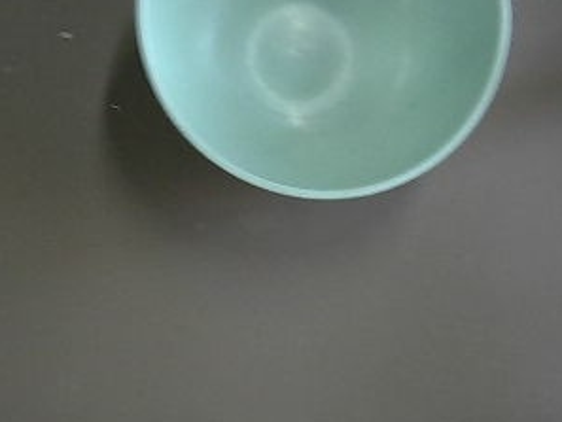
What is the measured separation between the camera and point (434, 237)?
373 millimetres

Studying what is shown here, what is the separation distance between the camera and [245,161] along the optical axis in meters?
0.316

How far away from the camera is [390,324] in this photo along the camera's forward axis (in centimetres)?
36.7

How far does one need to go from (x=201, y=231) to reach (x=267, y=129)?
0.163 ft

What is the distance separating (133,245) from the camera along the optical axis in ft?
1.161

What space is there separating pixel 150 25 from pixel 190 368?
13.7cm

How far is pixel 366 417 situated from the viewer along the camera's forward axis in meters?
0.362

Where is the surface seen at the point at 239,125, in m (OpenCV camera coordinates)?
(-0.016, -0.034, 0.345)

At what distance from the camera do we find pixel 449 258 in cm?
37.3

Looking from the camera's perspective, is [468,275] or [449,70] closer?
[449,70]

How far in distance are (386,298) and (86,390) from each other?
12.9cm

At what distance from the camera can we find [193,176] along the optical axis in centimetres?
36.0

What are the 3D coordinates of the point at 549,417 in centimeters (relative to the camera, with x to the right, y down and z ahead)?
(11.3, 8.7, 37.4)

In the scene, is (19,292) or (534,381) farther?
(534,381)

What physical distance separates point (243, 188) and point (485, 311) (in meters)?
0.115

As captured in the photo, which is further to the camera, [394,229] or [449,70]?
[394,229]

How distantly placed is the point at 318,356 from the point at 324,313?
1.8 cm

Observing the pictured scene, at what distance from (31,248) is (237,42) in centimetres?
11.8

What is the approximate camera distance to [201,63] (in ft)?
1.131

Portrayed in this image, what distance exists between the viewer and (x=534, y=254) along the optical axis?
1.242 feet

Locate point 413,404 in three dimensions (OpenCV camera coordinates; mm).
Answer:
(55, 81, 366)
